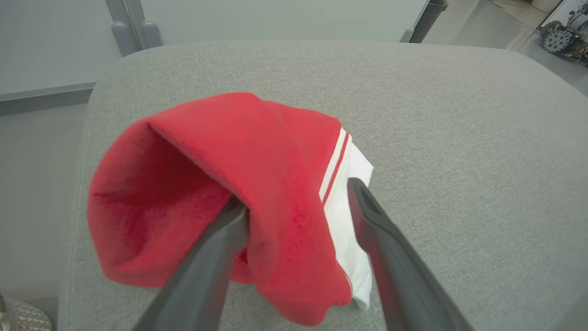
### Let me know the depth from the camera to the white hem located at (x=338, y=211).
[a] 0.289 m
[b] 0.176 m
b

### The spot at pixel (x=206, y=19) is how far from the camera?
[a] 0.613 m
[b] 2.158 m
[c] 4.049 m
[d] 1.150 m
a

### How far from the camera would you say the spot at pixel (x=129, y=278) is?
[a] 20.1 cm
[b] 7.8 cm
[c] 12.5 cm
c

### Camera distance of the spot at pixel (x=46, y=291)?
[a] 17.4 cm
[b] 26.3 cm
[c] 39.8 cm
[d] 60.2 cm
c

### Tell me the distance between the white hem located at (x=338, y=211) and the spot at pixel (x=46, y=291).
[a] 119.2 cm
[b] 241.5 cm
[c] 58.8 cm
c

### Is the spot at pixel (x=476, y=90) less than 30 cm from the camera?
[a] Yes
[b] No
b

